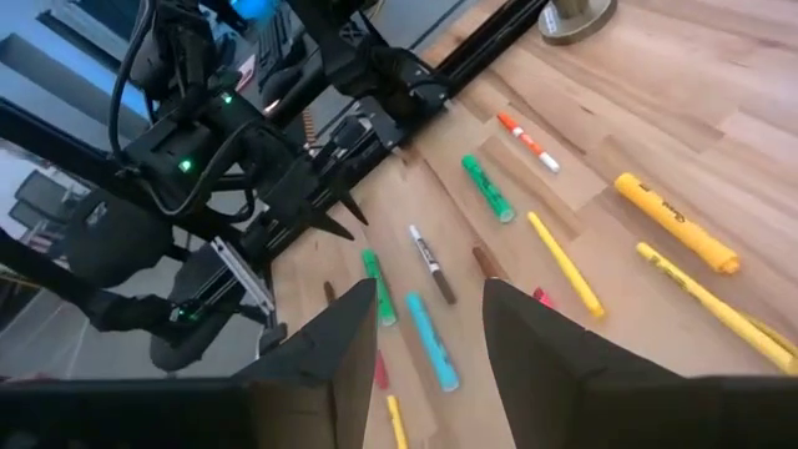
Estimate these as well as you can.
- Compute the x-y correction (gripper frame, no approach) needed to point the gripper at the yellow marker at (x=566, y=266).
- Right 5.8 in, then down 4.4 in
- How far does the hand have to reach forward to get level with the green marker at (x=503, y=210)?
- 13.1 in
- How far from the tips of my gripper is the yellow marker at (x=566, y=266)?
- 12.0 in
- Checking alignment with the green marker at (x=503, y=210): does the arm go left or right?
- Right
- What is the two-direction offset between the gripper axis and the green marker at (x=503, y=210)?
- Right 4.3 in, then down 3.4 in
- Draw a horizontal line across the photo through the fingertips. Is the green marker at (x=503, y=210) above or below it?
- Above
